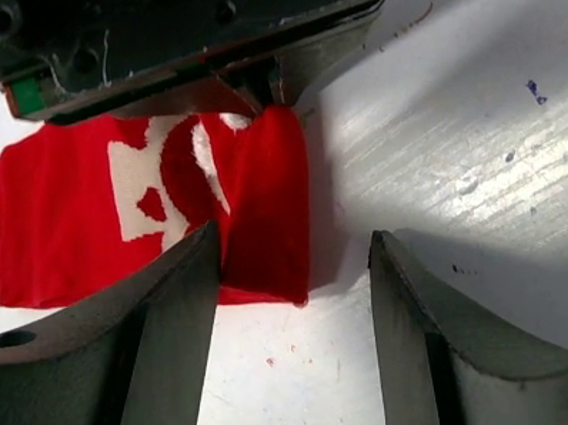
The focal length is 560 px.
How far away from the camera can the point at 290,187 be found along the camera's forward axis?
159 millimetres

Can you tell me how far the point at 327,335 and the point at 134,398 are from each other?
93 millimetres

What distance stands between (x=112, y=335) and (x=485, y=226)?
0.302 feet

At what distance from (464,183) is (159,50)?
0.088 m

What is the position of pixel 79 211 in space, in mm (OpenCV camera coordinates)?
(-87, -1, 244)

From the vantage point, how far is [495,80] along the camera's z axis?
0.427ft

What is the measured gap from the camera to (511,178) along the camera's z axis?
0.129 m

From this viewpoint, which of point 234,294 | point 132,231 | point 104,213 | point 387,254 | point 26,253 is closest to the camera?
point 387,254

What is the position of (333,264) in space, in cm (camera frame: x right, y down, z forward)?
(1.5, 1.5, 16.7)

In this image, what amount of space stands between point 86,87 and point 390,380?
7.9cm

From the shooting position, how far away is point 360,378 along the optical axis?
163 millimetres

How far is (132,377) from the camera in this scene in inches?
3.26

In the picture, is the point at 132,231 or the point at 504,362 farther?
the point at 132,231

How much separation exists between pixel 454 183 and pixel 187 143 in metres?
0.087

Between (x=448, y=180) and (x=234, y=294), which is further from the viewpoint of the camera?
(x=234, y=294)

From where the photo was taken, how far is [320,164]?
0.168 m

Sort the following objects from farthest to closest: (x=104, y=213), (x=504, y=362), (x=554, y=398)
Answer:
(x=104, y=213), (x=504, y=362), (x=554, y=398)

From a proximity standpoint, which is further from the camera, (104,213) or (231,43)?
(104,213)

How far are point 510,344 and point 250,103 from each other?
8.2 cm

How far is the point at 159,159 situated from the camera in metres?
0.183

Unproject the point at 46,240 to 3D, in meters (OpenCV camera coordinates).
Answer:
(-0.107, 0.012, 0.259)

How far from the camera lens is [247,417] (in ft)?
0.642

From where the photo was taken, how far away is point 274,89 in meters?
0.129
